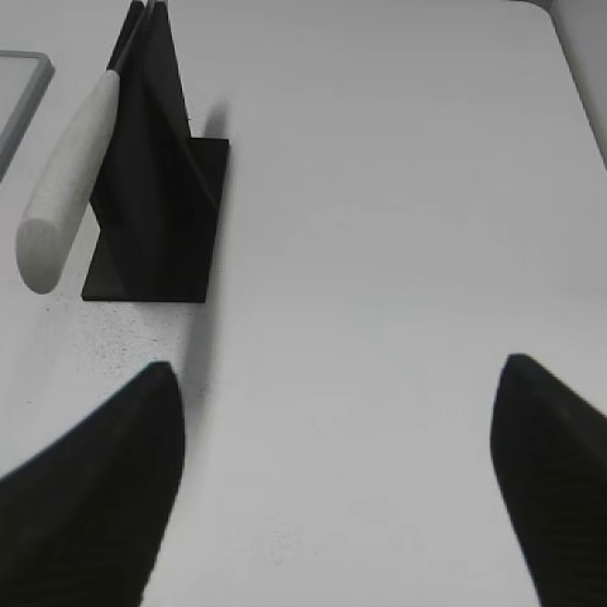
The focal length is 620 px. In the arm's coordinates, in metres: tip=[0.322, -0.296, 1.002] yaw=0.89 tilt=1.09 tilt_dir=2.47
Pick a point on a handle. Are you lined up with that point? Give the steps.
Handle: at (67, 185)
Spot straight below the gripper: below the image
Gap right in the image ≈ -0.116 m
Gap up in the image ≈ 0.145 m
Image right, in the arm's axes = (cos(yaw), sin(yaw)) = (cos(0.89), sin(0.89)) = (0.629, 0.777)
Image up, in the arm's axes = (-sin(yaw), cos(yaw)) = (-0.777, 0.629)
Move = gap right × image right + gap up × image up = -0.116 × (0.629, 0.777) + 0.145 × (-0.777, 0.629) = (-0.186, 0.001) m
New position = tip + move = (0.322, -0.296) + (-0.186, 0.001) = (0.136, -0.295) m
Length of the move = √((-0.186)² + 0.001²) = 0.186 m
Lined up (within 0.02 m)? 0.186 ≥ 0.02, so no
